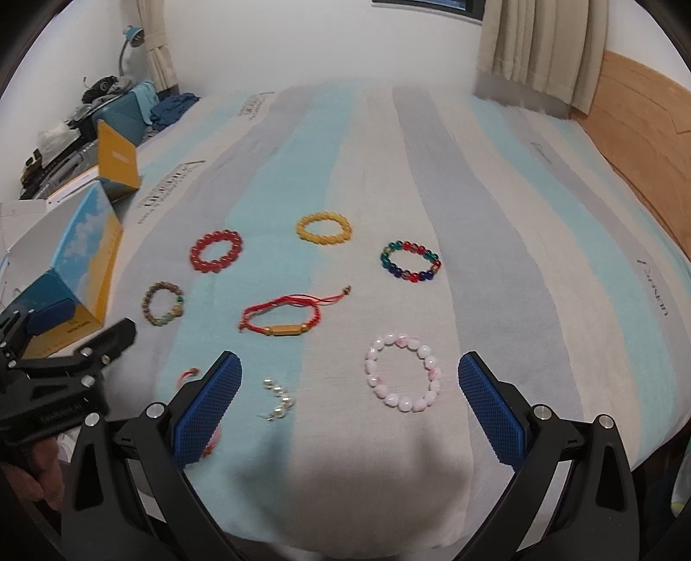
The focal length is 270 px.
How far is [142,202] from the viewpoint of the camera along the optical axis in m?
0.419

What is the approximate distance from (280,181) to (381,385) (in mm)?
376

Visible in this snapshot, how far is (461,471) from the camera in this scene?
0.162 m

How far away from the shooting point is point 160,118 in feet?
2.594

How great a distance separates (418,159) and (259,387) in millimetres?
510

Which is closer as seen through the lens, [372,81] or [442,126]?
[442,126]

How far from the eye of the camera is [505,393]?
0.074m

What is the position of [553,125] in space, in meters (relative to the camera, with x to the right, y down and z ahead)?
(0.909, -0.707, 0.785)

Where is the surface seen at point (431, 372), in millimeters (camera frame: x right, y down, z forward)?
(70, 81, 220)

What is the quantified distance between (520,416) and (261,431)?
7.69 inches

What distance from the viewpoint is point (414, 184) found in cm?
42.9

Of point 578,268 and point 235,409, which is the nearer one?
point 235,409

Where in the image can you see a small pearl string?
(286,401)

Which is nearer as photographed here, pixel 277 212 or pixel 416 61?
pixel 277 212

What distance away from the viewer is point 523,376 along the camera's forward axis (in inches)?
8.36

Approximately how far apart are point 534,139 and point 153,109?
160.2 cm

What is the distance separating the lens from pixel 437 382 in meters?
0.212

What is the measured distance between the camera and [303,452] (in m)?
0.177
